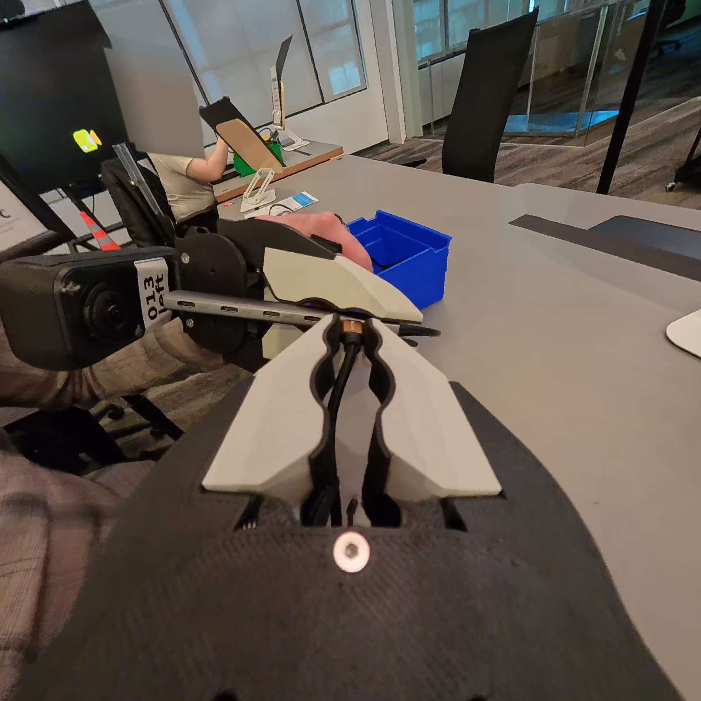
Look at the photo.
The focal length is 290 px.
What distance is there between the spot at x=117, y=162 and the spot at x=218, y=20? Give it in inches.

131.2 inches

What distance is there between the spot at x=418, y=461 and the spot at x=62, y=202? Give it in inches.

207.8 inches

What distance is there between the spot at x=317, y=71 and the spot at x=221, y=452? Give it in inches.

220.6 inches

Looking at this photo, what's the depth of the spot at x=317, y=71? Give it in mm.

4081 millimetres

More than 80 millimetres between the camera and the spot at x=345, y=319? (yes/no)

Yes

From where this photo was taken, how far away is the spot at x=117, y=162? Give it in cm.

173.1 centimetres

